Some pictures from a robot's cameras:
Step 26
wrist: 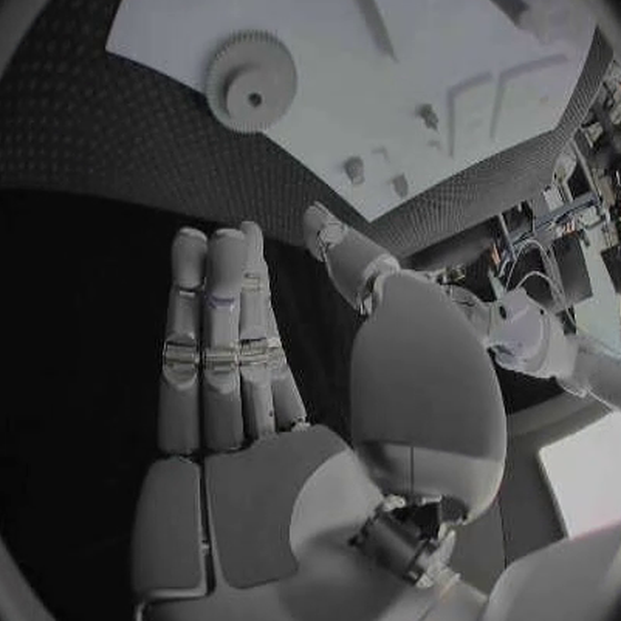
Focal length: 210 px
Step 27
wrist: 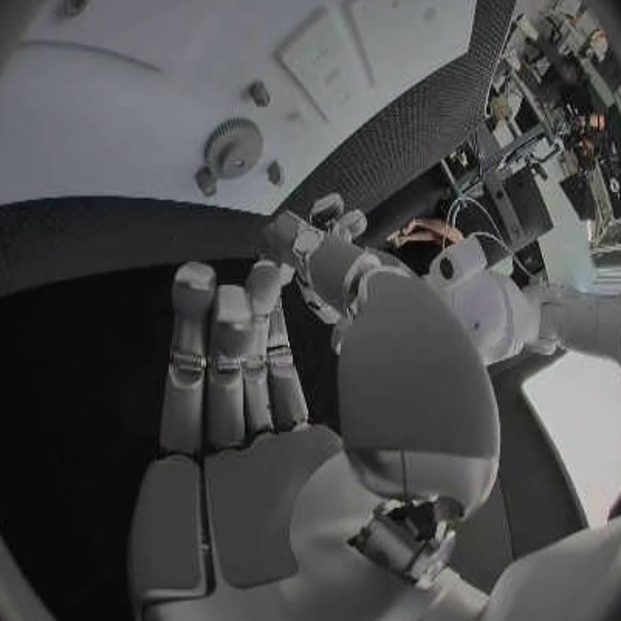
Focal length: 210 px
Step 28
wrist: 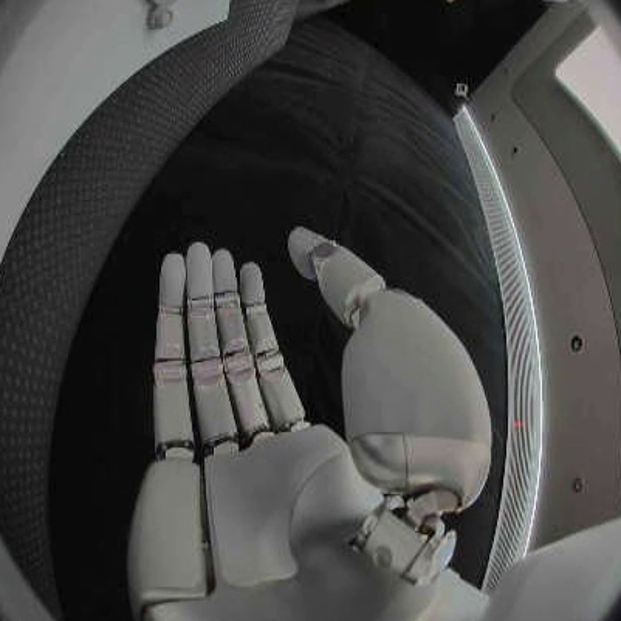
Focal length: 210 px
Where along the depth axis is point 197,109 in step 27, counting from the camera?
12.5 cm.

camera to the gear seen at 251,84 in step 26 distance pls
9.8 cm.

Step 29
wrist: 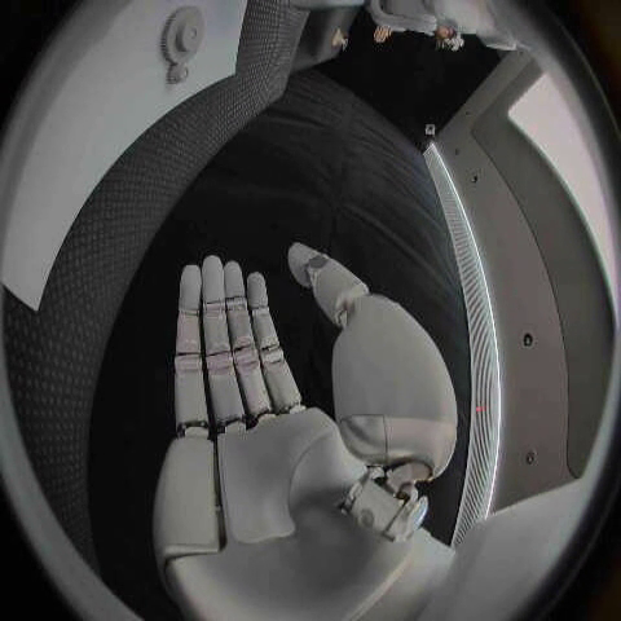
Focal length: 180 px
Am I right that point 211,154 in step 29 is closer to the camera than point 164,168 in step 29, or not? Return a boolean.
False

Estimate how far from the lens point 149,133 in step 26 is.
11.1 cm.

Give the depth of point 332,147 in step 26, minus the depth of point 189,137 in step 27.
4.7 cm.

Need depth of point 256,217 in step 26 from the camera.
27.1 cm.

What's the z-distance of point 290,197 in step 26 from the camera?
25.5 cm.

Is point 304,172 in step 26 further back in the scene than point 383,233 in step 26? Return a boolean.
False

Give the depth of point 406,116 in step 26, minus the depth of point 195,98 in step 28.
-7.3 cm.

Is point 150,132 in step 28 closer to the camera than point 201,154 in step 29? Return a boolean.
True

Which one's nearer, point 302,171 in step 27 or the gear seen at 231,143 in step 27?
The gear seen at 231,143 in step 27.

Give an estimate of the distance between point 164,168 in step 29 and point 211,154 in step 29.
14.7 cm.

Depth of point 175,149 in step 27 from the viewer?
14.4 cm.

